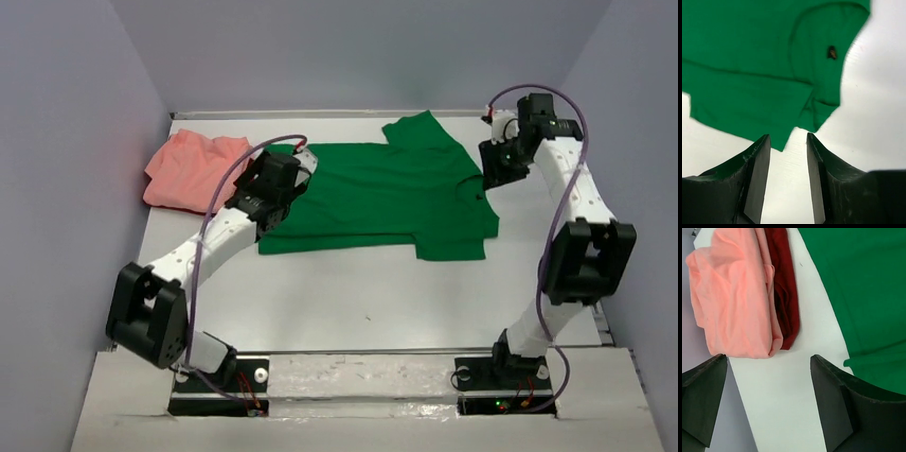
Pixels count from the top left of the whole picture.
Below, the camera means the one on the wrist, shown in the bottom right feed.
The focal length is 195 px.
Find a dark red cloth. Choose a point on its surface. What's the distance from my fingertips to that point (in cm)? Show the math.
Where the fingertips would meet: pixel (767, 357), depth ≈ 14.9 cm
Dark red cloth: pixel (785, 288), depth ≈ 30.5 cm
Ahead = object depth - fingertip depth = 30.5 - 14.9 = 15.6 cm
Right of the fingertips ≈ 2.4 cm
Down from the fingertips ≈ -9.0 cm
Total distance = √(ahead² + right² + down²) = √(15.6² + 2.4² + (-9.0)²) = 18.2 cm
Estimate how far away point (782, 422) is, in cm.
37.5
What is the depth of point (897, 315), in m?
0.218
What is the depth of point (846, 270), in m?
0.249
